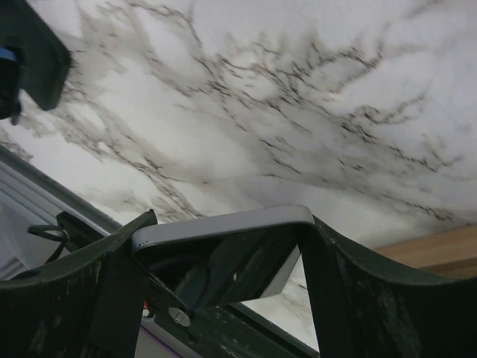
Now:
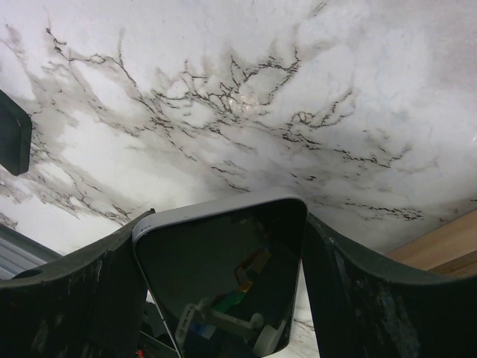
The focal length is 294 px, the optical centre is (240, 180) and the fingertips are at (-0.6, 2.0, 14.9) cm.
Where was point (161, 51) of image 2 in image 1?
[238, 17]
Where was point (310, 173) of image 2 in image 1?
[358, 163]
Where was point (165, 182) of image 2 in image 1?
[208, 145]
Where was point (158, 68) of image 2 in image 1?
[229, 34]
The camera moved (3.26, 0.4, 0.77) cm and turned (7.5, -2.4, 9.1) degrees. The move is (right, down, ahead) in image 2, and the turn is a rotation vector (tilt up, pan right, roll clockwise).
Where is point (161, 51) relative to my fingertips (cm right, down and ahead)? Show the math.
Same point in image 1: (238, 17)
Lens distortion: small
Corrected for the turn = (238, 17) rotated by (-7.5, 2.4, -9.1) degrees = (229, 65)
Disparity in x = 229 - 161 = 68 px
Pixels from centre = 229 - 240 = -11 px
Depth = (focal length × move right - pixels from centre × move ahead) / disparity = (294 × 3.26 - (-11) × 0.77) / 68 = (958.44 - (-8.47)) / 68 = 966.91 / 68 = 14.2 cm
Right of the camera = (x - centre x) × depth / focal length = (161 - 240) × 14.2 / 294 = -3.8 cm
Down from the camera = (y - centre y) × depth / focal length = (51 - 180) × 14.2 / 294 = -6.2 cm
From the fingertips = (right, down, depth) - fingertips = (-3.8, -6.2, 14.2) - (-0.6, 2.0, 14.9) = (-3.2, -8.2, -0.7) cm
Between the fingers? no
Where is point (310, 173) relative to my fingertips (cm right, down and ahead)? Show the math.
Same point in image 1: (358, 163)
Lens distortion: small
Corrected for the turn = (358, 163) rotated by (-7.5, 2.4, -9.1) degrees = (371, 182)
Disparity in x = 371 - 310 = 61 px
Pixels from centre = 371 - 240 = 131 px
Depth = (focal length × move right - pixels from centre × move ahead) / disparity = (294 × 3.26 - 131 × 0.77) / 61 = (958.44 - 100.87) / 61 = 857.57 / 61 = 14.1 cm
Right of the camera = (x - centre x) × depth / focal length = (310 - 240) × 14.1 / 294 = 3.4 cm
Down from the camera = (y - centre y) × depth / focal length = (173 - 180) × 14.1 / 294 = -0.3 cm
From the fingertips = (right, down, depth) - fingertips = (3.4, -0.3, 14.1) - (-0.6, 2.0, 14.9) = (4.0, -2.3, -0.8) cm
Between the fingers? no
